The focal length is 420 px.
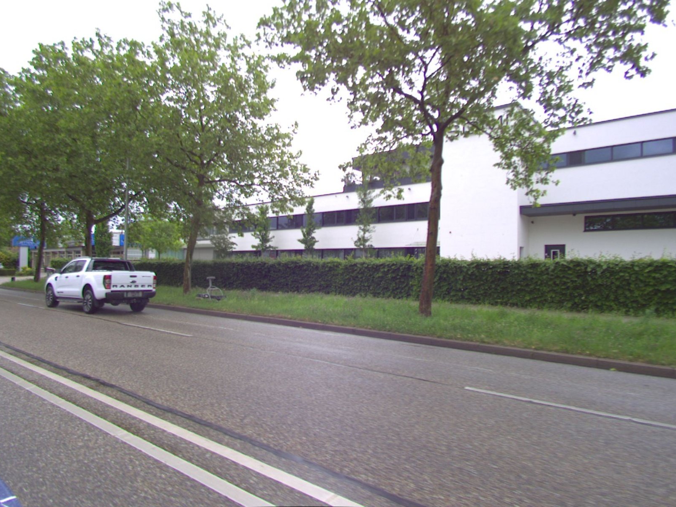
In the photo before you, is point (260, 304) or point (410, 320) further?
point (260, 304)

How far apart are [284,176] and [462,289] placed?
931cm

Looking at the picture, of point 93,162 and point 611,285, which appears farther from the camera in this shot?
point 93,162

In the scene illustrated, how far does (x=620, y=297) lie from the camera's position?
12.7m

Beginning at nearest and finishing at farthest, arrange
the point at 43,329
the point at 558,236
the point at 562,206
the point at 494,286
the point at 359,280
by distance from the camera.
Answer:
1. the point at 43,329
2. the point at 494,286
3. the point at 359,280
4. the point at 562,206
5. the point at 558,236

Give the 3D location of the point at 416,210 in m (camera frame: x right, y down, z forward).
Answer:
(6.02, -3.21, 33.04)

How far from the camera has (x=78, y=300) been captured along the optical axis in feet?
43.5

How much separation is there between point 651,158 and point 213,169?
2356 cm

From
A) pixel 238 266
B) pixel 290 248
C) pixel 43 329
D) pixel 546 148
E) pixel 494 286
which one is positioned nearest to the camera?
pixel 43 329

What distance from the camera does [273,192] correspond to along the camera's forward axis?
2019 cm

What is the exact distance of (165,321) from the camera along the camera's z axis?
38.7 feet

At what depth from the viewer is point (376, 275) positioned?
17399mm

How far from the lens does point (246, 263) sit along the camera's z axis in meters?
22.1

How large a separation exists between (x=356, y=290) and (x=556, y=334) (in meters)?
9.75

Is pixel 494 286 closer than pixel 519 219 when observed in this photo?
Yes

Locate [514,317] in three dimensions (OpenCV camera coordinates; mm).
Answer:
(4343, 1541, 10785)

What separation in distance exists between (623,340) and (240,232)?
54.7ft

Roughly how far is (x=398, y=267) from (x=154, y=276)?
9101mm

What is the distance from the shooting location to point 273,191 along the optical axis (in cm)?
2199

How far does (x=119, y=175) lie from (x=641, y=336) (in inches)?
783

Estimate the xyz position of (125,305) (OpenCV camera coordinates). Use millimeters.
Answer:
(-6330, 1492, 12114)

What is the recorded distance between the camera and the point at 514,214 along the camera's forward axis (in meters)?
26.1

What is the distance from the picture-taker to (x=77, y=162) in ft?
62.5
